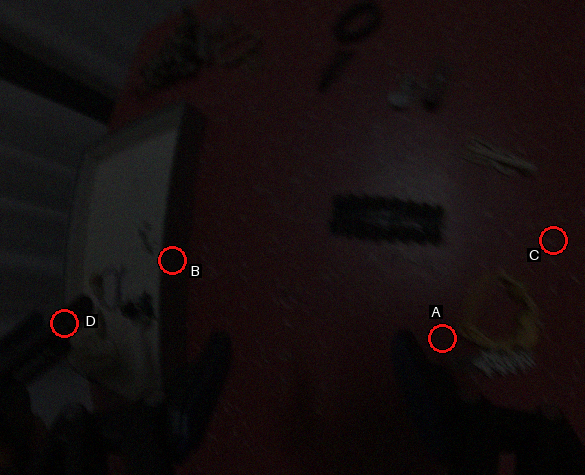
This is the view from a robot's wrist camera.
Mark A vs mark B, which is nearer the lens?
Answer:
mark A
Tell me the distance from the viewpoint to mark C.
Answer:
15.2 centimeters
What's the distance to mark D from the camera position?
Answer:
16.4 centimeters
